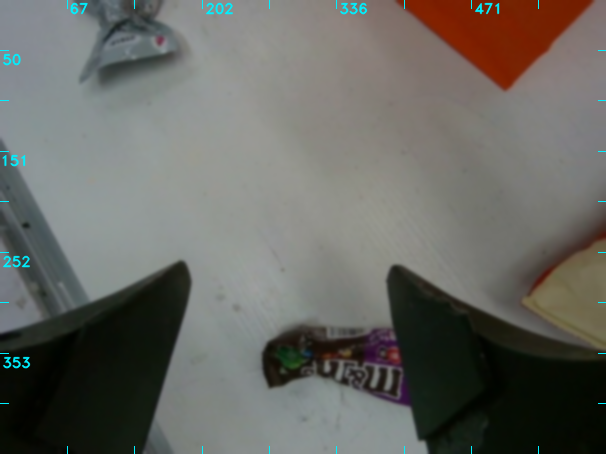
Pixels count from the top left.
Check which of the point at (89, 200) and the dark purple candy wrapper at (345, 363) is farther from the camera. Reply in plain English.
The farther one is the point at (89, 200).
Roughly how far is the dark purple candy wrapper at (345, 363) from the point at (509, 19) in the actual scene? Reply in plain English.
About 24.1 cm, straight-line.
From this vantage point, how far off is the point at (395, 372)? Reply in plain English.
I'd estimate 25.1 cm.
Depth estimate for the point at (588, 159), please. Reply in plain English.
About 26.8 cm from the camera.
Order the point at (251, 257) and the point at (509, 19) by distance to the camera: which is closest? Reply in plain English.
The point at (509, 19) is closer to the camera.
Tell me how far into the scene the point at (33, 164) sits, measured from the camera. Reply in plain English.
32.9 cm or so.
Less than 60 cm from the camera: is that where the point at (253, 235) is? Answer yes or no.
Yes.
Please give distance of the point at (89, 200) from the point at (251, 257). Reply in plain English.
Straight line: 15.4 cm.
